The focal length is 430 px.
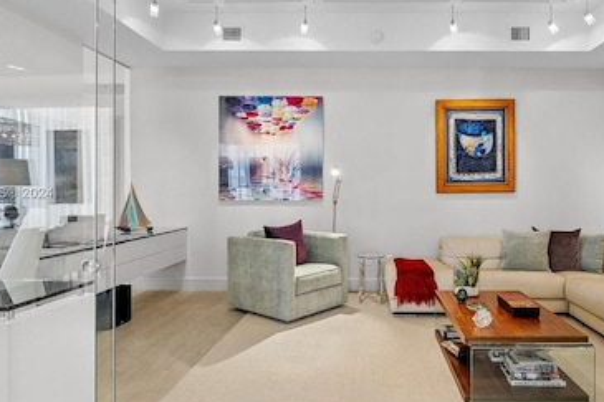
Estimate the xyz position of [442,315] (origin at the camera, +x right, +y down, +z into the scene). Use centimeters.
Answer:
(135, 108, 393)

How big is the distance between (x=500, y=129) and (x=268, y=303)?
10.2 ft

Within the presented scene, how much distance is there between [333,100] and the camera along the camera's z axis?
4852 mm

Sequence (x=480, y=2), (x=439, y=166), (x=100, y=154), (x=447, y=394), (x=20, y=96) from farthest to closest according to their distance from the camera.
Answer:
(x=439, y=166)
(x=480, y=2)
(x=20, y=96)
(x=447, y=394)
(x=100, y=154)

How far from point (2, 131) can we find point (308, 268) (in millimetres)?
2466

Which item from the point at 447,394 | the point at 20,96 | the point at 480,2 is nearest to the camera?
the point at 447,394

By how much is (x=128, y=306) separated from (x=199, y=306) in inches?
25.0

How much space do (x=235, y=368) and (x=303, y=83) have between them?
3.13m

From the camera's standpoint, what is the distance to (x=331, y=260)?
439cm

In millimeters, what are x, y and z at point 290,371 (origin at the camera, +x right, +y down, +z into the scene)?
(-45, 1098, 2848)

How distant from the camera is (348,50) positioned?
4.22m

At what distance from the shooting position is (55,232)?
2279 mm

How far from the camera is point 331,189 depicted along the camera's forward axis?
491 cm

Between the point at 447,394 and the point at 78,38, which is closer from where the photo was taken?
the point at 447,394

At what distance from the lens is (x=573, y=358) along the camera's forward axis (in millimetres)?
2730

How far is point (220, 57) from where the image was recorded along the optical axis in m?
4.63

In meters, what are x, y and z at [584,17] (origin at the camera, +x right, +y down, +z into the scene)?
(2.70, -1.75, 3.69)

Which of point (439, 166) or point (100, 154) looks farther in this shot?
point (439, 166)

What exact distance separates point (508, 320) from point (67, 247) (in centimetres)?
244

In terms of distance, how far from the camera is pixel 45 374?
1747 mm

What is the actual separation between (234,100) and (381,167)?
5.97ft

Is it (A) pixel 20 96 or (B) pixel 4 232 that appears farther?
(A) pixel 20 96

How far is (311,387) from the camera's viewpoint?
8.55 feet
